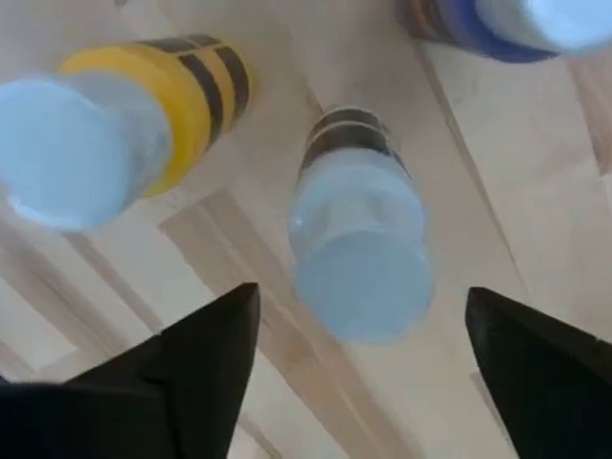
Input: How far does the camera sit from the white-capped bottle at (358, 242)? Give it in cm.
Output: approximately 7.5 centimetres
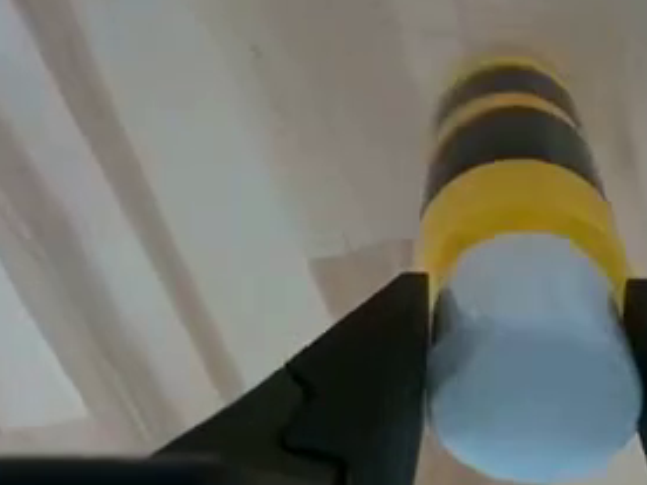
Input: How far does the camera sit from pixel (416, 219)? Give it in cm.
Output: approximately 19.6 centimetres
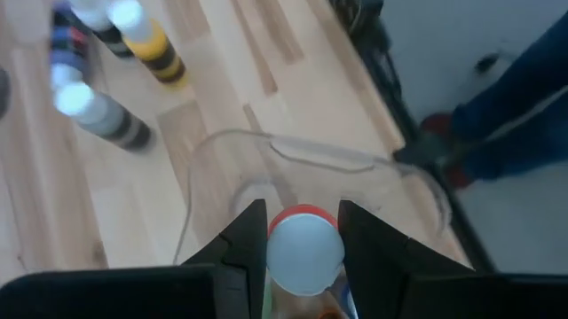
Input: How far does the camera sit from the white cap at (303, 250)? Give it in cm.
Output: approximately 9.6 centimetres
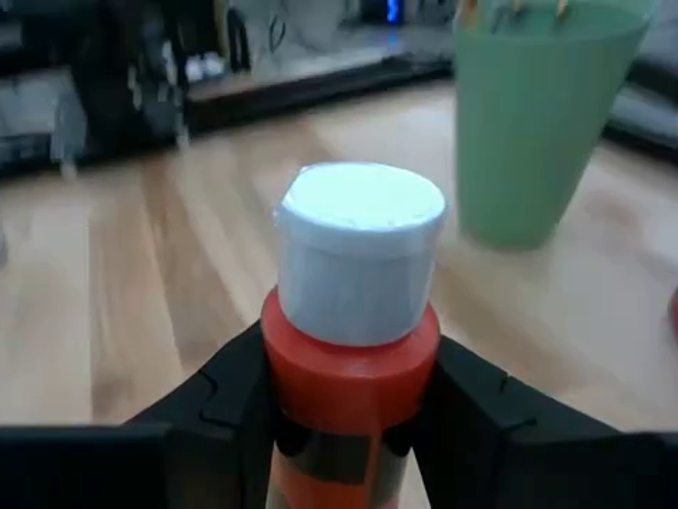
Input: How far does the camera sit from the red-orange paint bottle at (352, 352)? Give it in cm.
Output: approximately 7.7 centimetres
